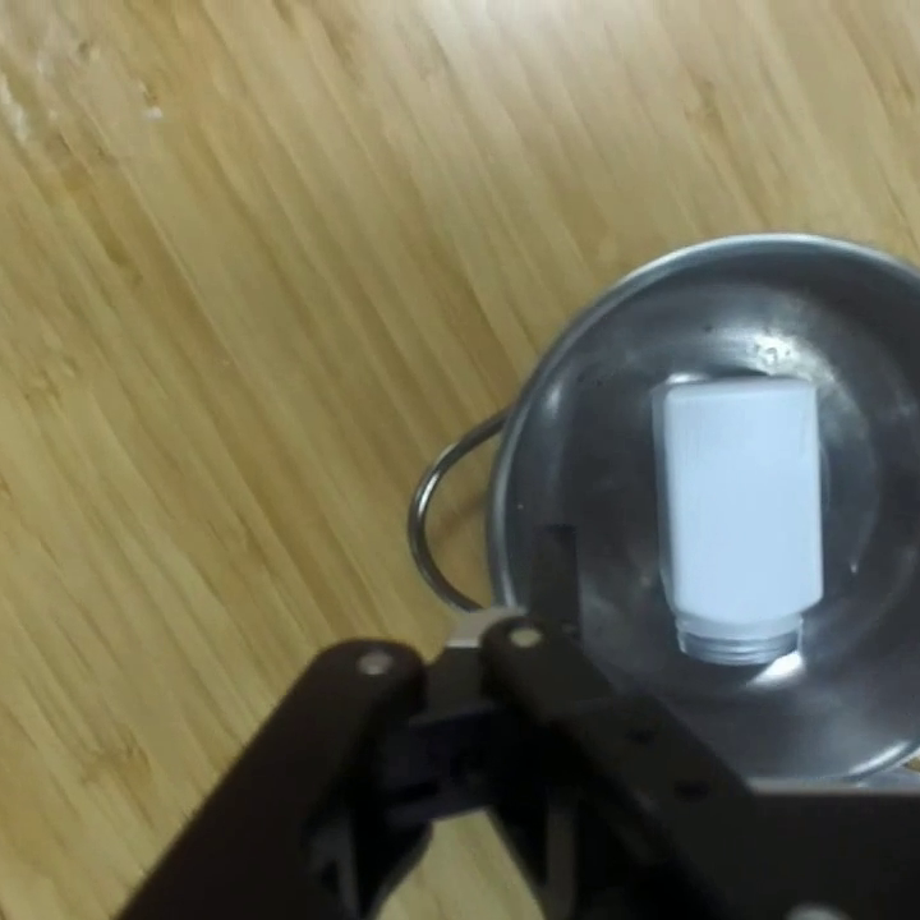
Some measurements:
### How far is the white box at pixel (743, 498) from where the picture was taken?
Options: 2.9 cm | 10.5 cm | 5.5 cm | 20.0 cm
20.0 cm

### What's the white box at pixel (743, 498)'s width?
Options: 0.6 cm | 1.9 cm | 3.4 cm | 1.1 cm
3.4 cm

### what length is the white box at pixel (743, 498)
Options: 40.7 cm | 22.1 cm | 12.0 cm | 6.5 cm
6.5 cm

